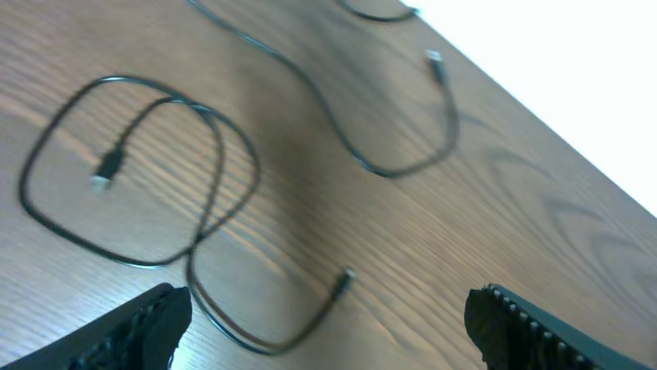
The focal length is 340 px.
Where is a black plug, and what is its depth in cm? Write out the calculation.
Pixel: (108, 169)
Edges: (95, 190), (120, 147)
Apparent span = sqrt((120 - 95)^2 + (190 - 147)^2) = 50 px
True span: about 4.1 cm
Depth = focal length * true span / apparent span = 340 * 4.1 / 50 = 27.9 cm
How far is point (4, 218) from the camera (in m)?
0.258
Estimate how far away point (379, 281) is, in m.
0.350
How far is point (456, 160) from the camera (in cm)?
40.4
